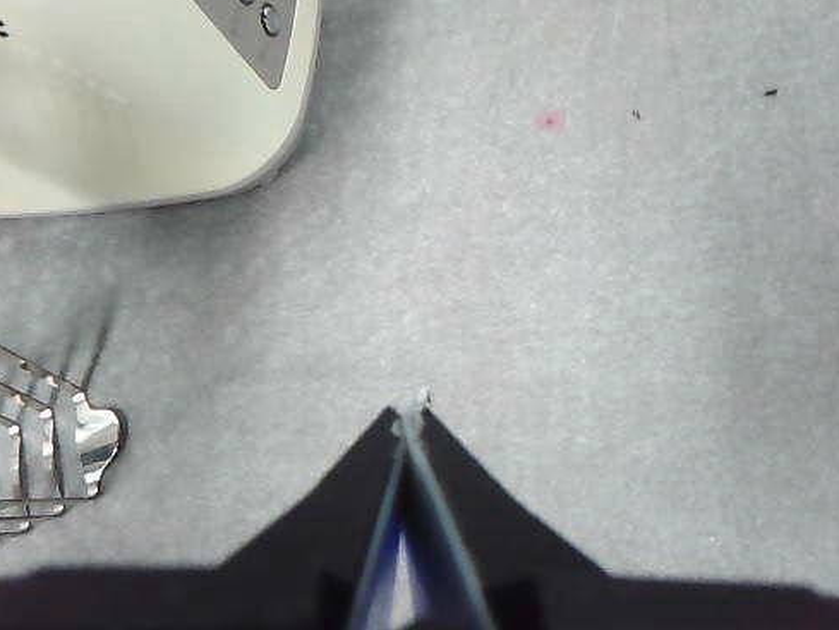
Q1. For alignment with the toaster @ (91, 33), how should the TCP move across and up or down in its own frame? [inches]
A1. The gripper should go 4.4in to the left and 2.1in up.

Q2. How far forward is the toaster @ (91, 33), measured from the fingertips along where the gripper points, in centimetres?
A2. About 16.1cm.

